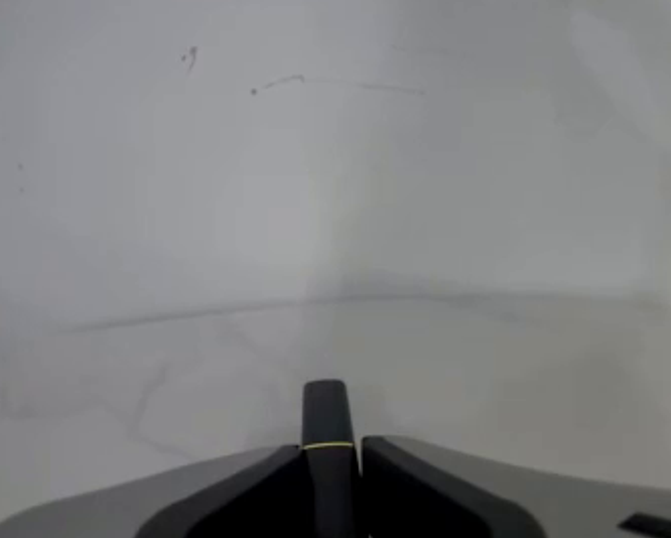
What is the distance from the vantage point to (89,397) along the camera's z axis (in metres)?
0.133

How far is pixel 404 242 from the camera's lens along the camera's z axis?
0.251 meters

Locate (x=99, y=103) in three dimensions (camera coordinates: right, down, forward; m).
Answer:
(-0.200, -0.149, 0.206)

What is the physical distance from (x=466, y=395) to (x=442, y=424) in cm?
2.6

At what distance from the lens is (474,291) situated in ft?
0.864

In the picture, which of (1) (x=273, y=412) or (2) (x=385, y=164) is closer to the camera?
(1) (x=273, y=412)

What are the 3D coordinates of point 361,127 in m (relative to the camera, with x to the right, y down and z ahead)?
(0.021, -0.109, 0.225)

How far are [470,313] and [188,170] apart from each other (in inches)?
10.12

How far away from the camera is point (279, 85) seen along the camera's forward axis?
0.699 ft

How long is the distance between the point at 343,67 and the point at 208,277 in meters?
0.203

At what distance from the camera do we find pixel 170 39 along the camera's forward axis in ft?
0.641

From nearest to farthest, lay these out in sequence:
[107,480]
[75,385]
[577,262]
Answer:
[107,480] → [75,385] → [577,262]

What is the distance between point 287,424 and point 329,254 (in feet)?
0.489

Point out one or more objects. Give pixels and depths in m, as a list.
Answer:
- black tube (325,454): 0.099 m

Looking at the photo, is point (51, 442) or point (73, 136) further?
point (73, 136)

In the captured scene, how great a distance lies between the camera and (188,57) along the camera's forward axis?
201mm

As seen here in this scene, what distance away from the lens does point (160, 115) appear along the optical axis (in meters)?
0.214

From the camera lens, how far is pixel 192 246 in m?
0.246
